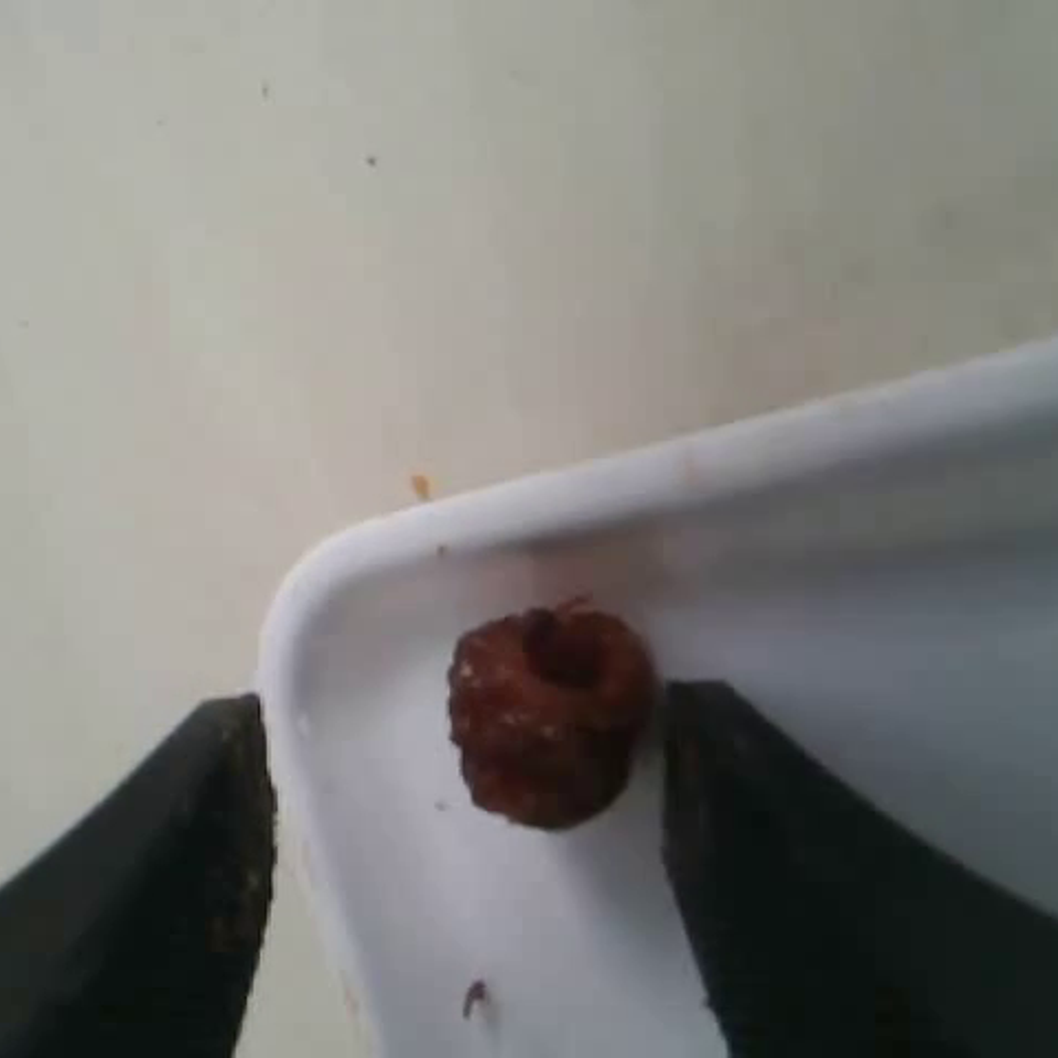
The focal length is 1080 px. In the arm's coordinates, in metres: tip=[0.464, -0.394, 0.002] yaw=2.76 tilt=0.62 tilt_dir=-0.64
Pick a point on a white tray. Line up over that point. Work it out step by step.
White tray: pixel (673, 474)
Going straight down, the gripper lands at: (465, 767)
Gap right in the picture ≈ 0.016 m
Gap up in the picture ≈ 0.031 m
Picture right, in the arm's axes = (cos(yaw), sin(yaw)) = (cos(2.76), sin(2.76)) = (-0.928, 0.372)
Picture up, in the arm's axes = (-sin(yaw), cos(yaw)) = (-0.372, -0.928)
Move = gap right × picture right + gap up × picture up = 0.016 × (-0.928, 0.372) + 0.031 × (-0.372, -0.928) = (-0.026, -0.023) m
Goal = tip + move = (0.464, -0.394) + (-0.026, -0.023) = (0.438, -0.417) m
Length of the move = √((-0.026)² + (-0.023)²) = 0.035 m
Lined up before moving (within 0.02 m)? 0.035 ≥ 0.02, so no
